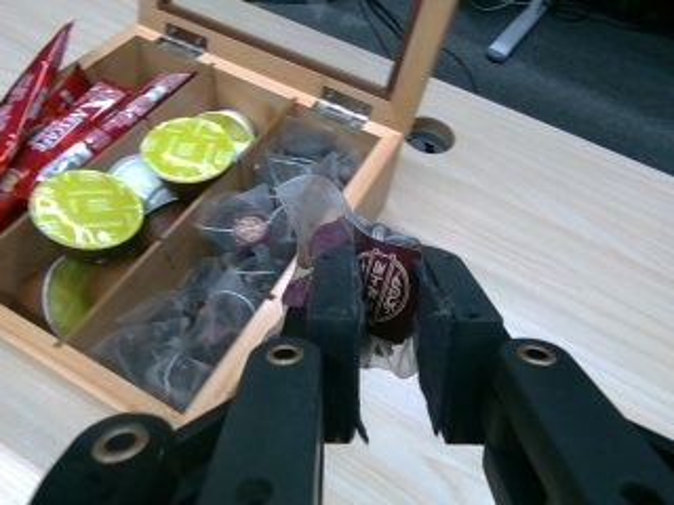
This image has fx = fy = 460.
<question>Is the camera more than 20 cm away from the dark red round label located at <382, 276>?</question>
<answer>No</answer>
<question>Work out how far the point at <251, 203> is from the camera's viewpoint. Answer in cm.</question>
<answer>28 cm</answer>
<question>Give me the depth of the point at <51, 47>. Answer in cm.</question>
<answer>30 cm</answer>
<question>Is the gap between the camera and the point at <327, 66> smaller than 20 cm?</question>
<answer>No</answer>
<question>need distance the point at <224, 175> to the dark red round label located at <382, 276>
Answer in cm.</question>
<answer>19 cm</answer>
<question>Estimate how far from the lens the point at <167, 320> is. Answer in cm.</question>
<answer>26 cm</answer>
<question>Please report the distance between the lens and the point at <224, 175>. Answer in cm.</question>
<answer>27 cm</answer>
